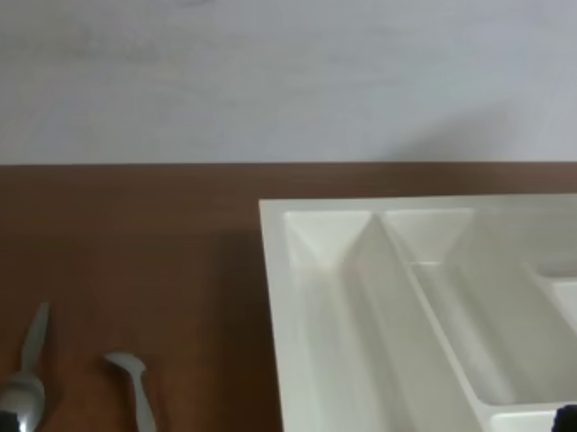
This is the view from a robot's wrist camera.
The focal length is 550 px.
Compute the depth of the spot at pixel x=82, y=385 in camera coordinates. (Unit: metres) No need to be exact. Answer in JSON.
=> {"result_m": 0.33}
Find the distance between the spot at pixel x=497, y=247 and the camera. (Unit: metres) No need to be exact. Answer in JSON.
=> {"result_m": 0.41}
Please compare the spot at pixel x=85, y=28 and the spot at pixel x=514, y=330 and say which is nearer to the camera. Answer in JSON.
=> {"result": "spot at pixel x=514, y=330"}
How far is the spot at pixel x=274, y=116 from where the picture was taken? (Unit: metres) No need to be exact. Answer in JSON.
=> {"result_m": 0.60}
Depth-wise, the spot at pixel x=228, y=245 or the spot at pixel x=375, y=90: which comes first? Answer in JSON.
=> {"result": "spot at pixel x=228, y=245"}
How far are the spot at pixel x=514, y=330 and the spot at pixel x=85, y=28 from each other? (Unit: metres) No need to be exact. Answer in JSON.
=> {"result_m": 0.47}
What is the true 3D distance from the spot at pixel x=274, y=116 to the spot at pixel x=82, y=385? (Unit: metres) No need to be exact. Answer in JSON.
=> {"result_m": 0.36}
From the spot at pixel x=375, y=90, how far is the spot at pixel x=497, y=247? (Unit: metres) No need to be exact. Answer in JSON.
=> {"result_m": 0.25}
